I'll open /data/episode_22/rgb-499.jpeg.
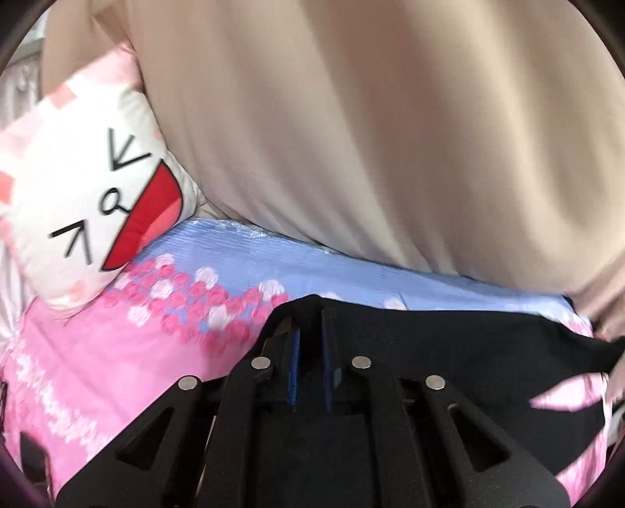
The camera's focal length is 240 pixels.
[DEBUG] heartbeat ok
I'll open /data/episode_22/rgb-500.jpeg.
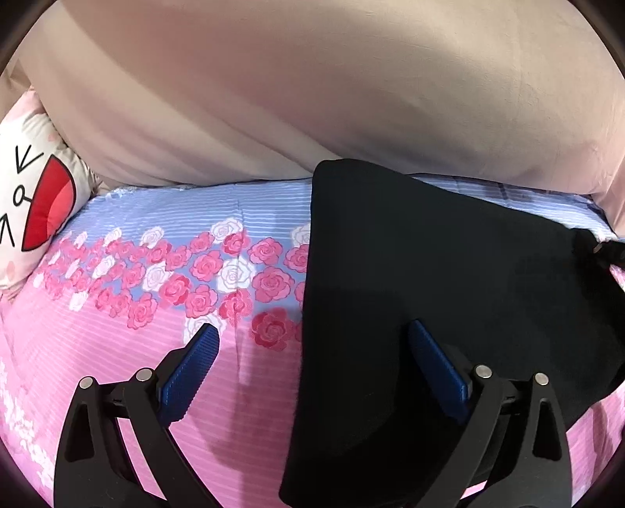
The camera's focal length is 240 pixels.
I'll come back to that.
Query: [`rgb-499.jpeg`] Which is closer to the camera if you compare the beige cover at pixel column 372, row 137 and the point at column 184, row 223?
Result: The beige cover at pixel column 372, row 137.
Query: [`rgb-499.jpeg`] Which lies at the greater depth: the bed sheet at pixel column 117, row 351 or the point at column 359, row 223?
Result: The point at column 359, row 223.
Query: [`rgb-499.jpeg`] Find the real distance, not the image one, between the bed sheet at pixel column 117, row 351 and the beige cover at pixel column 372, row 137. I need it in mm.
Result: 416 millimeters.
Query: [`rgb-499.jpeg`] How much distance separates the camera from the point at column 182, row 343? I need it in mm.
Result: 263 millimeters.
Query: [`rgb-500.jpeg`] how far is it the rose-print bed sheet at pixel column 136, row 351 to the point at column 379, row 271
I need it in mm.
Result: 196 millimeters.
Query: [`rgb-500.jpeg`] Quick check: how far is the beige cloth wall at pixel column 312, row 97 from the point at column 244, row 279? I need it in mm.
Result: 161 millimeters.
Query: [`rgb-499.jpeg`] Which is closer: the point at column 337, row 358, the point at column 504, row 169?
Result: The point at column 337, row 358.
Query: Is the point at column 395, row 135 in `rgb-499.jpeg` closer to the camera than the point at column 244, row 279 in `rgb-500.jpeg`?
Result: No.
